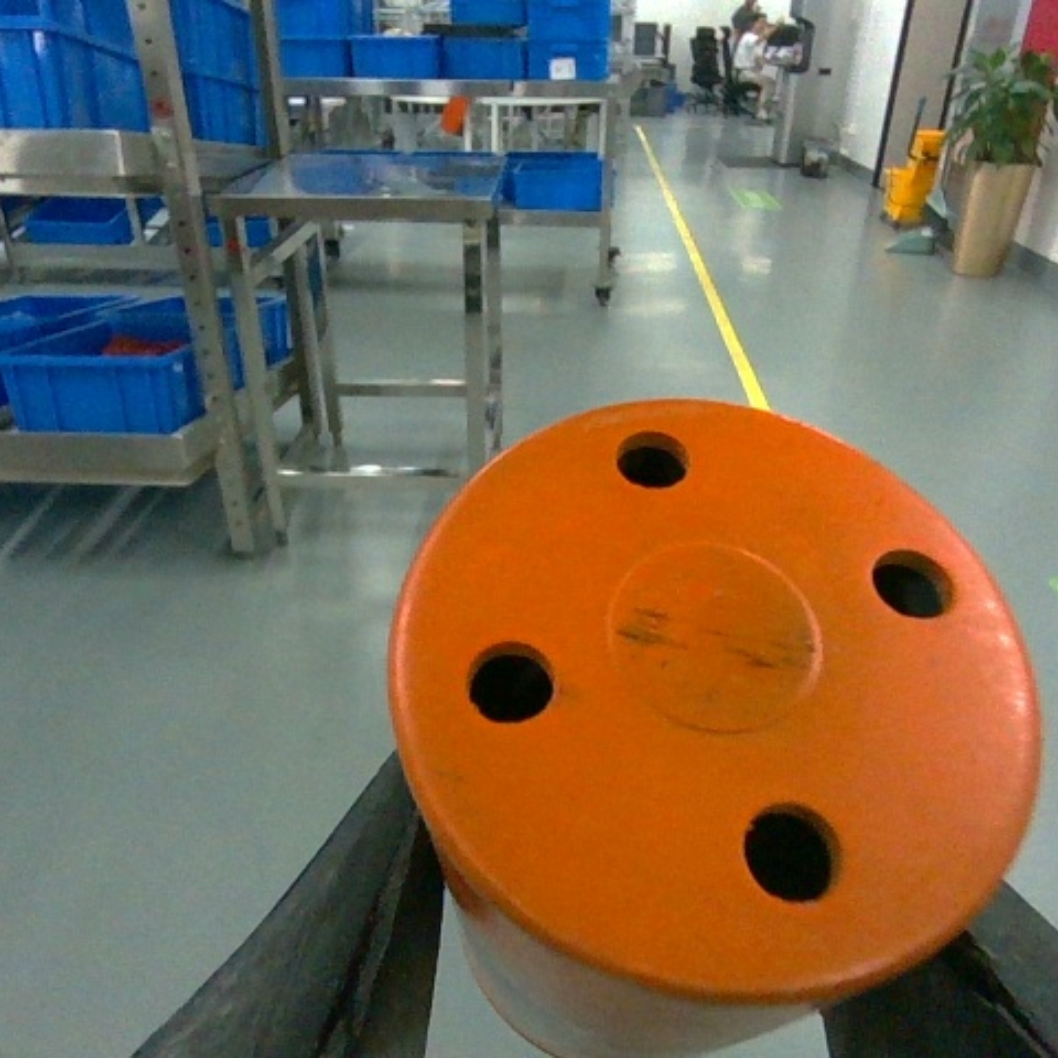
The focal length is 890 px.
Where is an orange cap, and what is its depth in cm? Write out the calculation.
Pixel: (713, 662)
Endpoints: (406, 588), (1025, 820)
Apparent span = √((1025 - 406)² + (820 - 588)²) = 661 px
Actual span ≈ 4.8 cm
Distance from the camera = focal length · actual span / apparent span = 890 · 4.8 / 661 = 6.5 cm
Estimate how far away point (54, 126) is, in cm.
141.9
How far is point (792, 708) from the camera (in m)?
0.064
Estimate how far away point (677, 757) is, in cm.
6.3
